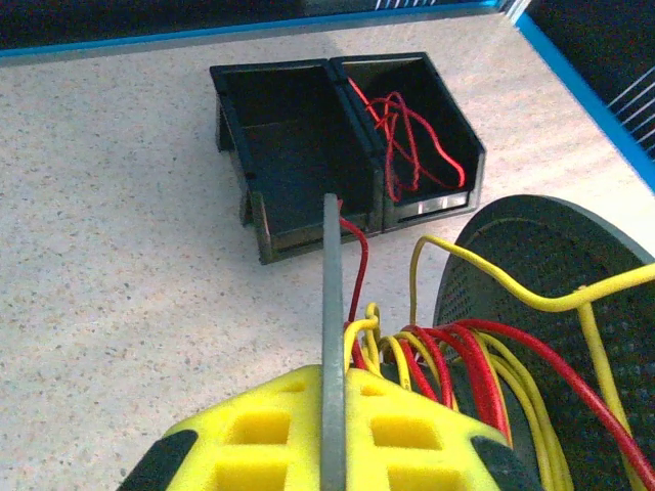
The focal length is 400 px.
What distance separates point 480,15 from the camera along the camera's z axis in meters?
0.651

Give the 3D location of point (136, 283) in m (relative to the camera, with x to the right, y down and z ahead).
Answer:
(-0.163, 0.033, 0.339)

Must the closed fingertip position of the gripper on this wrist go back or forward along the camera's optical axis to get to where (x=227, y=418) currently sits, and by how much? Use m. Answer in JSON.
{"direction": "back", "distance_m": 0.025}

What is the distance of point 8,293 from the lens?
1.024ft

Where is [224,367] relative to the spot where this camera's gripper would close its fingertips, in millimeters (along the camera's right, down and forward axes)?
(-86, 67, 234)

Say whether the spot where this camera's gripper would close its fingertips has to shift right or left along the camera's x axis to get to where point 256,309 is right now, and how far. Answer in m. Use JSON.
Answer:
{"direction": "left", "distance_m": 0.064}

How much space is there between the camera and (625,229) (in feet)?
1.688

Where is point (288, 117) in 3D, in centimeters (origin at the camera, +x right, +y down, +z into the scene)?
(-4.4, -14.3, 44.4)

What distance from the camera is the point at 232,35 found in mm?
503

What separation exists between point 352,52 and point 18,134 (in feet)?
1.295

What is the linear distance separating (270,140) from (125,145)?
0.146 m

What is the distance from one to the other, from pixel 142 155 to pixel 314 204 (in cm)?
17.7

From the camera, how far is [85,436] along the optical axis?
0.285 m

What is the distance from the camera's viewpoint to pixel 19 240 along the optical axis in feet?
1.086

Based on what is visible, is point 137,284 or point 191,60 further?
point 191,60

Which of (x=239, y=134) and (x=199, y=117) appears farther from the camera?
(x=199, y=117)

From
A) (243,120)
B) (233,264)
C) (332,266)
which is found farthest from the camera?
(243,120)

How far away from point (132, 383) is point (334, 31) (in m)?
0.494

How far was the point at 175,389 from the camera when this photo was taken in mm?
312

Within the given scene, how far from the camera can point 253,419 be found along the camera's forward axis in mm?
72

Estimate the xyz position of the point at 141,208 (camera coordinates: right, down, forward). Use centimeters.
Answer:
(-17.3, -3.4, 36.9)

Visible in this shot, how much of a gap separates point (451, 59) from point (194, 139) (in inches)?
15.56

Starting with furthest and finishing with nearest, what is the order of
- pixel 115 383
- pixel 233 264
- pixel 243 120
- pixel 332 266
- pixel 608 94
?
pixel 608 94 → pixel 243 120 → pixel 233 264 → pixel 115 383 → pixel 332 266

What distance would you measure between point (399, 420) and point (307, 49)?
531 mm

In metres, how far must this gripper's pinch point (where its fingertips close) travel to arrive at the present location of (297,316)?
0.271

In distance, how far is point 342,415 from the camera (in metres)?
0.060
